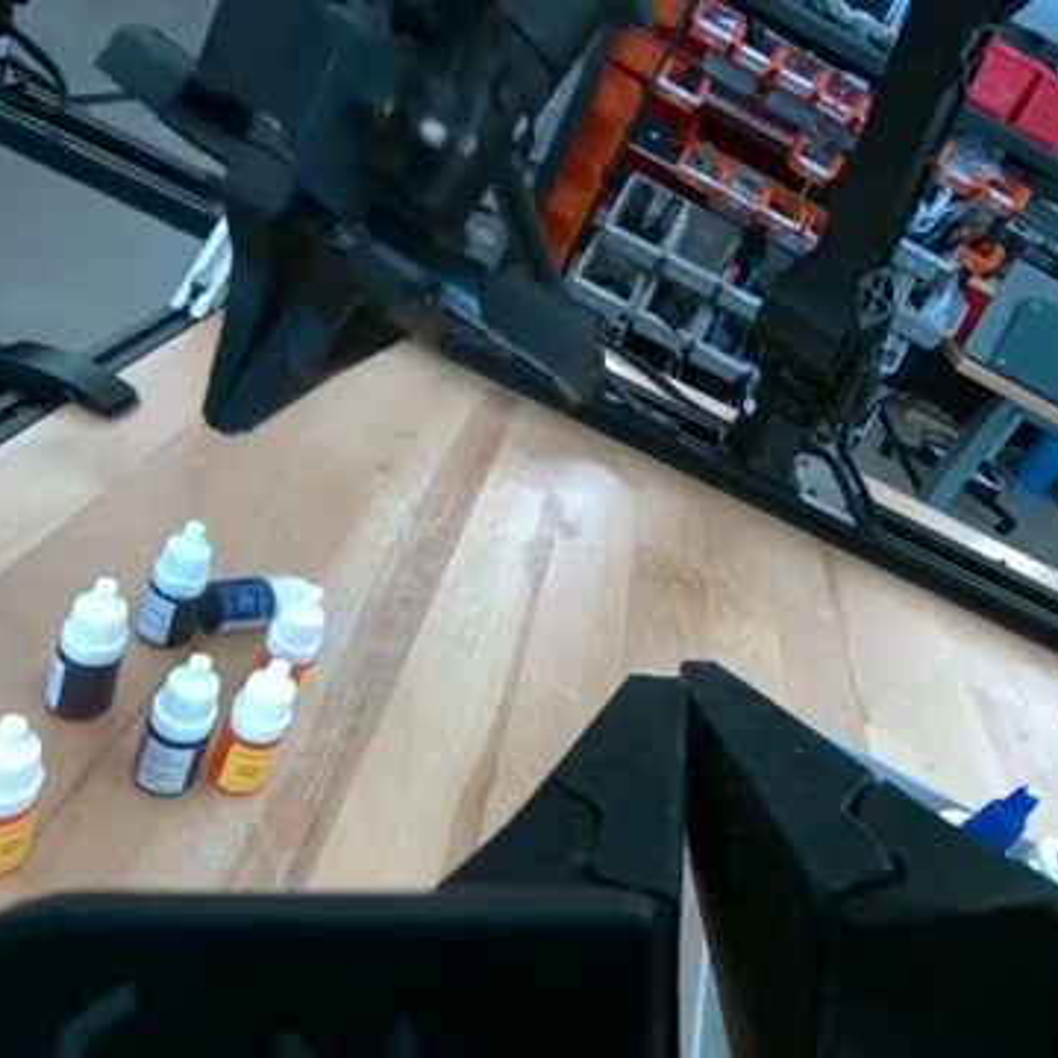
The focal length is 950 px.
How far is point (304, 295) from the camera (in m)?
0.30
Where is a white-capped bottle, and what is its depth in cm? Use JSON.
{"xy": [180, 574], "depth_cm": 31.8}
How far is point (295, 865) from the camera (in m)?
0.29
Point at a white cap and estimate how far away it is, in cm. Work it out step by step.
Position in the image: (4, 774)
Edge pixels: (1, 718), (1, 818)
Apparent span = 818 - 718 = 100 px
Physical span ≈ 2.5 cm
Depth = focal length * physical span / apparent span = 950 * 2.5 / 100 = 23.8 cm
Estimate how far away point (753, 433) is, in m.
0.68
